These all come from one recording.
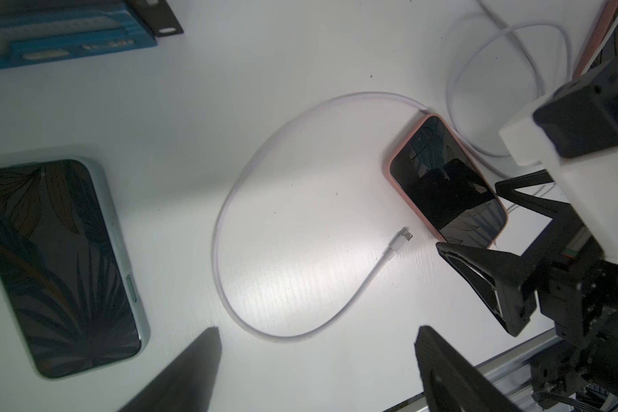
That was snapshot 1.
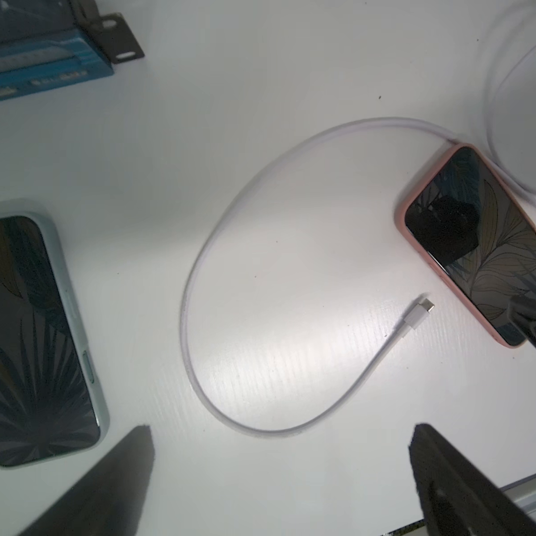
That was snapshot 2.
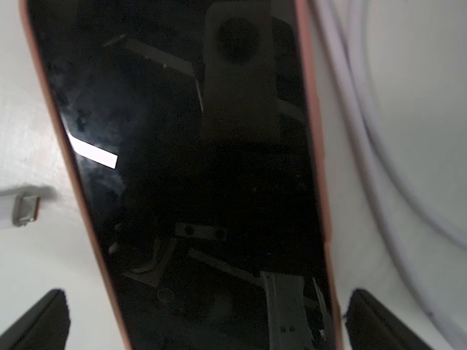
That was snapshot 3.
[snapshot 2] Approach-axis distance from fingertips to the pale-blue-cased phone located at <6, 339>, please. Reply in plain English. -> Estimated 8.3 cm.
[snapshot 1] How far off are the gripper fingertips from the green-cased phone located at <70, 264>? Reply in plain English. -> Around 19.0 cm to the green-cased phone located at <70, 264>.
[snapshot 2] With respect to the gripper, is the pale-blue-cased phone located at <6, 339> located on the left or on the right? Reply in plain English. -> Going by the photo, left.
